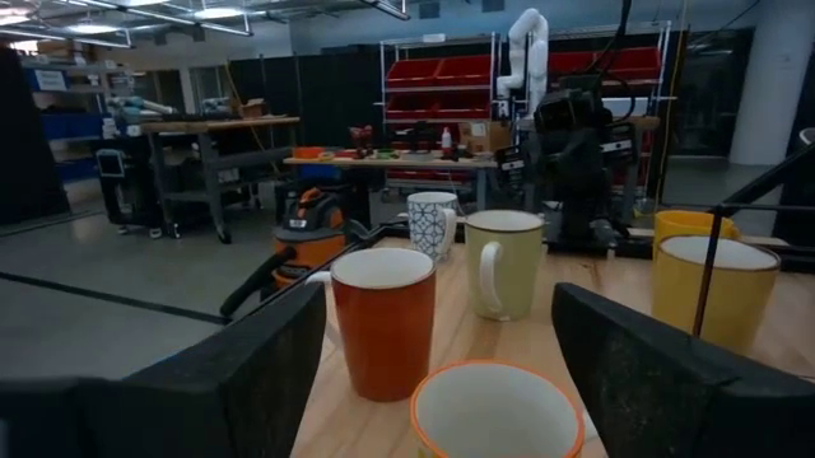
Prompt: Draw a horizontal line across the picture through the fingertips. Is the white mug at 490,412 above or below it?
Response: The white mug at 490,412 appears below the fingertips in the picture.

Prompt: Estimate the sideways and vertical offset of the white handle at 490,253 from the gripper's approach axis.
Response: The in-plane displacement from the gripper axis to the white handle at 490,253 amounts to 7.6 centimeters to the right and 12.0 centimeters down.

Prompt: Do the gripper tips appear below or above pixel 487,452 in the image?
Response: The gripper tips appear above pixel 487,452 in the image.

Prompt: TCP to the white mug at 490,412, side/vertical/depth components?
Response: I'd say 3.6 centimeters to the right, 12.3 centimeters down and 9.1 centimeters forward.

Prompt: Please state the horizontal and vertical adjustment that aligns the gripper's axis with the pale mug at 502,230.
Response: In the tool frame, pointing the fingers straight at the pale mug at 502,230 calls for a shift of 9.1 centimeters to the right and 9.9 centimeters down.

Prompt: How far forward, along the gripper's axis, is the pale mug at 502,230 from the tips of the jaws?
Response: I'd say 33.7 centimeters.

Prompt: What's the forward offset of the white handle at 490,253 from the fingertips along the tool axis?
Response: Approx. 32.0 centimeters.

